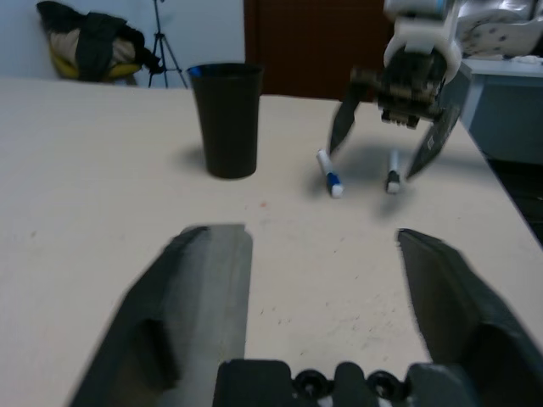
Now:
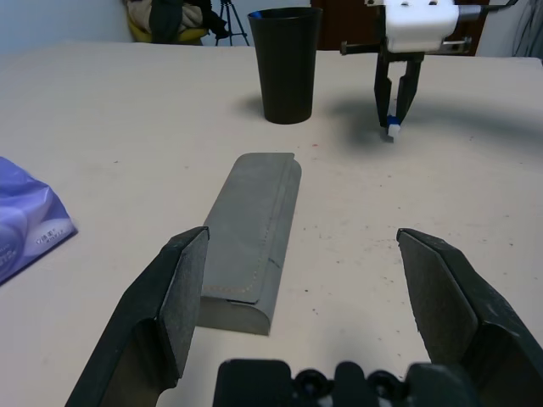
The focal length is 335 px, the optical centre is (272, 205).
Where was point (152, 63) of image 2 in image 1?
[79, 105]
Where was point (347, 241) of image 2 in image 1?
[309, 324]
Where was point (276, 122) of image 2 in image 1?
[220, 176]
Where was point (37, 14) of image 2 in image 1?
out of view
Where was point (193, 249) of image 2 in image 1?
on the gripper
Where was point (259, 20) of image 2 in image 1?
[199, 80]
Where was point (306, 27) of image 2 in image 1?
[249, 86]
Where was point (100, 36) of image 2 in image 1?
[17, 68]
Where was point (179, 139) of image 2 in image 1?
[113, 201]
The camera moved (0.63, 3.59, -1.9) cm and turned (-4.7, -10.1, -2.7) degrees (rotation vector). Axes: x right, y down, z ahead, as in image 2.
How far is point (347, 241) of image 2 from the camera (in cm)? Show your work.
In image 1: (309, 324)
Lens distortion: small
Corrected for the turn = (309, 324) rotated by (4.7, 10.1, 2.7) degrees = (364, 300)
Disparity in y = 300 - 241 = 59 px
Pixels from centre = 300 - 205 = 95 px
Depth = (focal length · move down - pixels from centre · move ahead) / disparity = (335 · 3.59 - 95 · (-1.9)) / 59 = (1202.65 - (-180.5)) / 59 = 1383.15 / 59 = 23.4 cm
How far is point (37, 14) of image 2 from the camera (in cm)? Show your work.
In image 1: out of view, so can't triangulate
Depth by eye ≈ 124.5 cm
